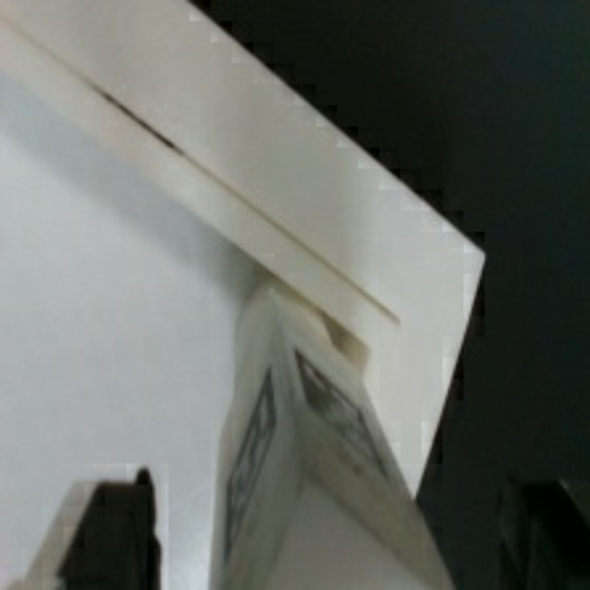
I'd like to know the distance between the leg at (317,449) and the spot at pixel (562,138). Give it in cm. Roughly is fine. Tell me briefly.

approx 14cm

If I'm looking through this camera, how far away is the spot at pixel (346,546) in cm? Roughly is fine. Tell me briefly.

6cm, roughly.

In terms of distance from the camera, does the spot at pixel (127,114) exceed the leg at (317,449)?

yes

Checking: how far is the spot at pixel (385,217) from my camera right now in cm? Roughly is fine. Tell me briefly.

Depth: 12cm.

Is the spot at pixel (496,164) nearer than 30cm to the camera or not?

yes

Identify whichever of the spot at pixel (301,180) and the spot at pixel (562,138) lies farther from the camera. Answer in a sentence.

The spot at pixel (562,138) is deeper.

